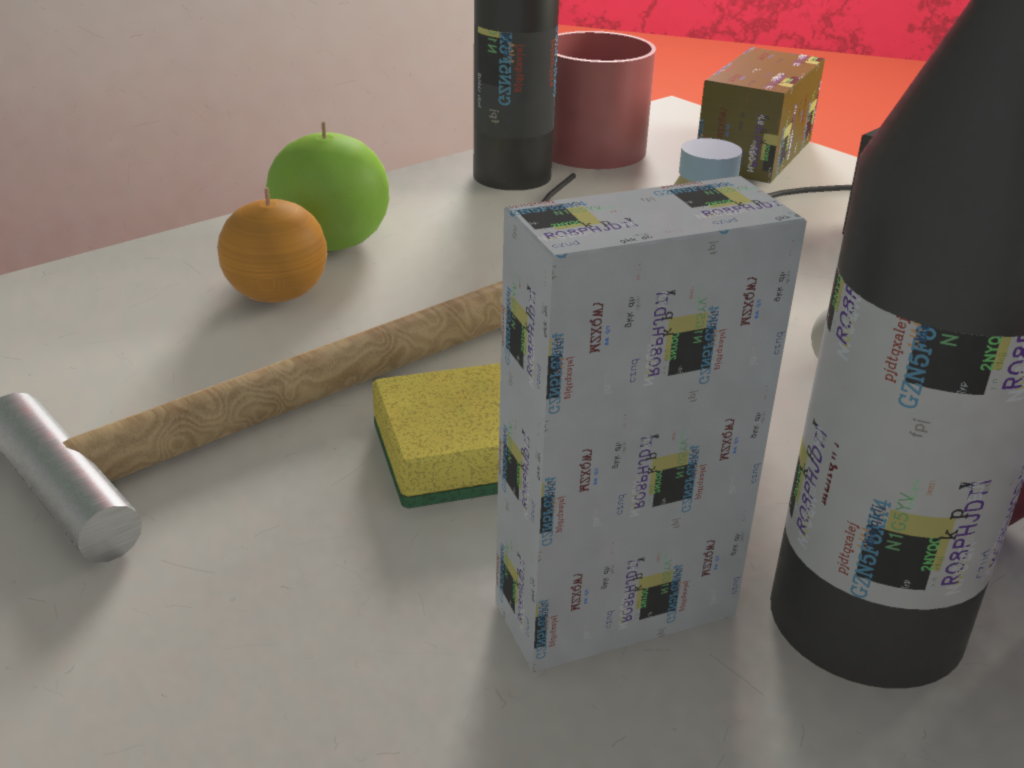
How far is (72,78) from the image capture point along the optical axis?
33.72 inches

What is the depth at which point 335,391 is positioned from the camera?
0.558 meters

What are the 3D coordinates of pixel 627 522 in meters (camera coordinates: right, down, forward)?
(0.041, 0.049, 0.383)

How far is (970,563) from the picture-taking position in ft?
1.231

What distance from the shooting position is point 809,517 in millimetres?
394

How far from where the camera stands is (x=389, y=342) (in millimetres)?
569

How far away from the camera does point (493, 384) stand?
52.8 centimetres

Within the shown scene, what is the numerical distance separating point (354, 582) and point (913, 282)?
0.247 metres

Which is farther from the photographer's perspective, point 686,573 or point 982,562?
point 686,573

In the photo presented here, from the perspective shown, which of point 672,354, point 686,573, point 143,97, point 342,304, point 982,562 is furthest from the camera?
point 143,97

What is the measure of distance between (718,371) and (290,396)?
249 mm

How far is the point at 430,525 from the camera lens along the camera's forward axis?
1.567 feet

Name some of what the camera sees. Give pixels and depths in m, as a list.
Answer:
- mug [602, 99]: 0.821 m

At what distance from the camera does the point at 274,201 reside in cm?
63.3

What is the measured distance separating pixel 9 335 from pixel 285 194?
179 mm

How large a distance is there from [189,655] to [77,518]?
0.079 m

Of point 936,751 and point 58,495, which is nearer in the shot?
point 936,751

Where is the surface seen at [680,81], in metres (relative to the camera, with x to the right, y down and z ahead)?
(0.521, -0.935, 3.363)
